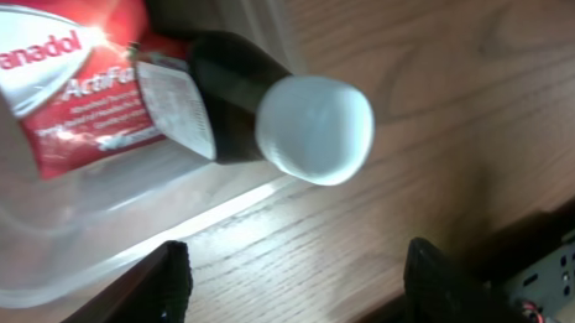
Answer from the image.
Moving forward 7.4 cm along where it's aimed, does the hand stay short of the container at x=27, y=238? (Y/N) Y
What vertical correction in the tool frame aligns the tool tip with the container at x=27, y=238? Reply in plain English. The gripper's vertical error to the container at x=27, y=238, expressed in its own frame, is 9.0 cm down.
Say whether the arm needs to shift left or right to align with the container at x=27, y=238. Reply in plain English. Relative to my fingers, the container at x=27, y=238 is on my left.
